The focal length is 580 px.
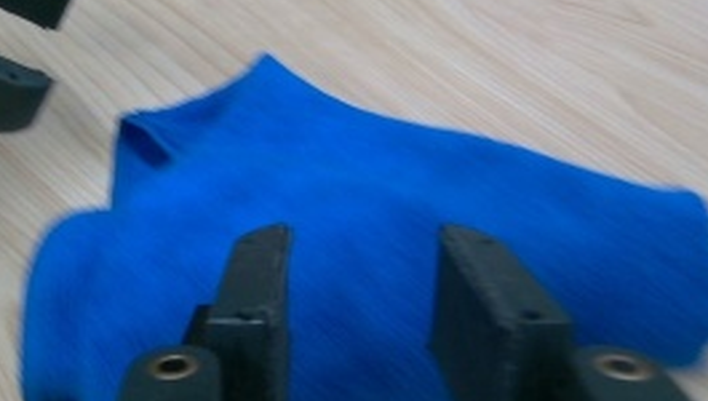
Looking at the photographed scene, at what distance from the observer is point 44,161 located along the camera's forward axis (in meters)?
0.216

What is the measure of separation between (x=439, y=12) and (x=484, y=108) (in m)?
0.065

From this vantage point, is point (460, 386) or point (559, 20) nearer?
point (460, 386)

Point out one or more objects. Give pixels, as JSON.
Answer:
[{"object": "cloth", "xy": [351, 196]}]

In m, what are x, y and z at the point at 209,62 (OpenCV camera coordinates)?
(-0.063, -0.060, 0.254)

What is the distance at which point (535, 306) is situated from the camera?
0.249ft

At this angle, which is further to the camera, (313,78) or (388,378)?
(313,78)

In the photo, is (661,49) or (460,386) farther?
(661,49)

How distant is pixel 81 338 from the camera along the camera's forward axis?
0.468 ft

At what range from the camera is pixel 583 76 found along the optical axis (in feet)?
0.841

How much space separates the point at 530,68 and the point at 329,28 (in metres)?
0.090

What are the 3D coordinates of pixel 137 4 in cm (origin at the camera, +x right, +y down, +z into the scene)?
(-10.4, -9.4, 27.8)

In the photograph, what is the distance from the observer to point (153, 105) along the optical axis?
237 mm

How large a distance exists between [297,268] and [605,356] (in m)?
0.084

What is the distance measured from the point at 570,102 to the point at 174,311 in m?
0.184

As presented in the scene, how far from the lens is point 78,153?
22.0cm

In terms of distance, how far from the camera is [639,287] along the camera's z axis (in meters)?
0.151

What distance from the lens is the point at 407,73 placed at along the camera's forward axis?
25.4 cm
